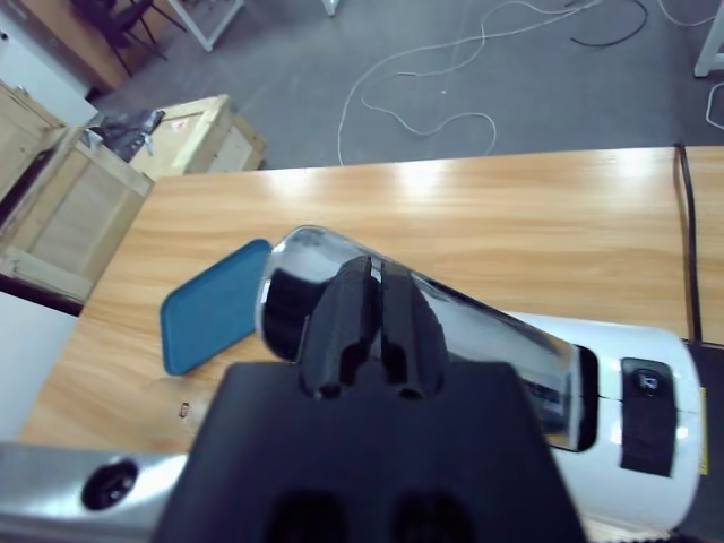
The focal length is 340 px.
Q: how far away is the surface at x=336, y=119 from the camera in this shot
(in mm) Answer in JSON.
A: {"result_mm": 1914}
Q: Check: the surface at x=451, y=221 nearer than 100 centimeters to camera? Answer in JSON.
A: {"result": true}
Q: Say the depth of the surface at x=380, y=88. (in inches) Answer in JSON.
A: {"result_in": 74.3}
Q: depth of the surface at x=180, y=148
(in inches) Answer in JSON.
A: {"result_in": 65.4}
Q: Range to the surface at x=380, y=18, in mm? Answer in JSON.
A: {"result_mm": 2200}
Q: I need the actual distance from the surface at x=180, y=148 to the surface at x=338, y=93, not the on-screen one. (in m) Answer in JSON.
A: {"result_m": 0.958}
